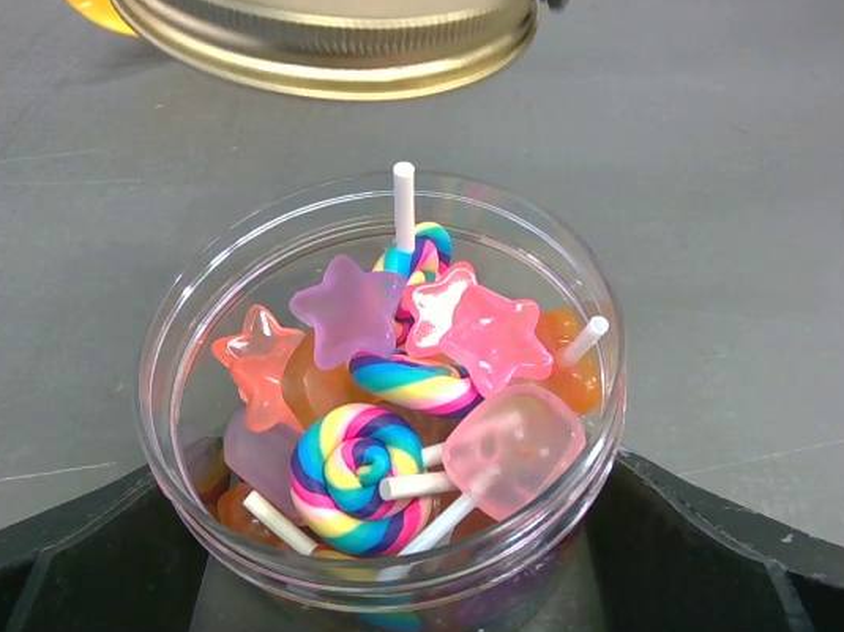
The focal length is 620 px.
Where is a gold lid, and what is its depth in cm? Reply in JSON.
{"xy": [319, 46], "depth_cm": 9.5}
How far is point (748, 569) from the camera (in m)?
0.08
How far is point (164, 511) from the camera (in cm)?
11.5
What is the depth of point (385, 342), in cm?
11.0
